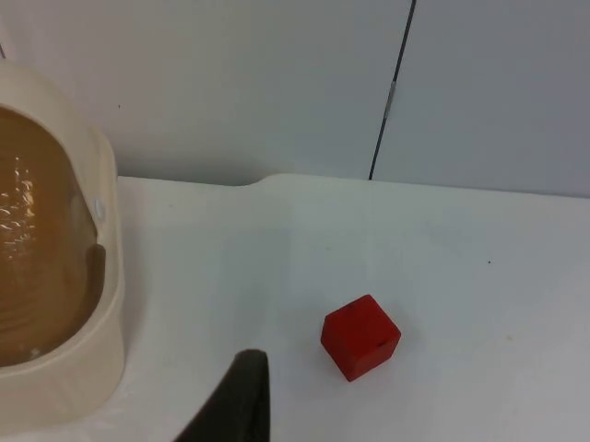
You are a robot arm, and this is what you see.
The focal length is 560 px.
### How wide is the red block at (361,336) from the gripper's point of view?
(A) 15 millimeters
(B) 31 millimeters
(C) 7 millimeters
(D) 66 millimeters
D

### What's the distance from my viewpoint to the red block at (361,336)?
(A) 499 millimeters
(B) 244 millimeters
A

